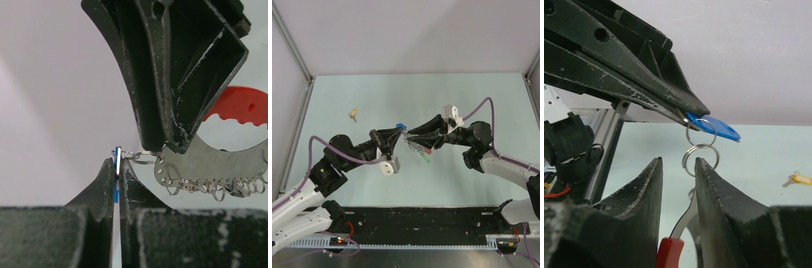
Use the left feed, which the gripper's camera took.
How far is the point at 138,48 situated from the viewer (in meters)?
0.162

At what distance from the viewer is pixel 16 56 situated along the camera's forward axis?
0.660 meters

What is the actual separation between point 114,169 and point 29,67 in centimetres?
65.6

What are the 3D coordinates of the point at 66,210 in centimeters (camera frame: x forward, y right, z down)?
(3.4, -1.0, 1.1)

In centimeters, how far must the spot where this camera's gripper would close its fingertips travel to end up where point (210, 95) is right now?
7.2

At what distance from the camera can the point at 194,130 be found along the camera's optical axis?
14.7 centimetres

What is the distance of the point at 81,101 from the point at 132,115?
0.180m

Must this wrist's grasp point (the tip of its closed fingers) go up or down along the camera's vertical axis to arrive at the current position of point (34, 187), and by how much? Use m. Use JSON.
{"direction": "down", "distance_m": 0.124}

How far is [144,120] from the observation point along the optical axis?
156 mm

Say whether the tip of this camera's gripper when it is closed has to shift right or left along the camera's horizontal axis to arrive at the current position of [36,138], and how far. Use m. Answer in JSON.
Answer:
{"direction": "left", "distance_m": 0.263}

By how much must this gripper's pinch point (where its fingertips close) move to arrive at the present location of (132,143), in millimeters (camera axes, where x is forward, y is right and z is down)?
(653, 2, 12)

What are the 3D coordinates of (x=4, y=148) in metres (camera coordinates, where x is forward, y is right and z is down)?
(0.608, -0.340, 0.039)

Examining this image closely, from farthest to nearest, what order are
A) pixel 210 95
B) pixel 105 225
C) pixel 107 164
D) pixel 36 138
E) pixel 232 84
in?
pixel 36 138
pixel 232 84
pixel 210 95
pixel 107 164
pixel 105 225

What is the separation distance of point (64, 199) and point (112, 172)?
1.972 feet

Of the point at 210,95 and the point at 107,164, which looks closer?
the point at 107,164

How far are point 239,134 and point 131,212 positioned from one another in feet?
1.485

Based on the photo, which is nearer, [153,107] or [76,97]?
[153,107]

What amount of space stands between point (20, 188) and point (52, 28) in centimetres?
48.7

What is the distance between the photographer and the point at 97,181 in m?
0.106

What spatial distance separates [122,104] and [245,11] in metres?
0.426

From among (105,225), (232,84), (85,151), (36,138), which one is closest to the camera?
(105,225)

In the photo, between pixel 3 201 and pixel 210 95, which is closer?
pixel 210 95

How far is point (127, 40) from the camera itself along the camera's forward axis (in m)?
0.162

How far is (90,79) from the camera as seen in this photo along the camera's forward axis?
76.4 centimetres

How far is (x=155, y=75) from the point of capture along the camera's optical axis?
14.2 cm

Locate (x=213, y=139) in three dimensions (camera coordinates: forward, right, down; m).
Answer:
(0.531, 0.172, 0.012)

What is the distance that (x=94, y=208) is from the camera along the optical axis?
2.96 inches
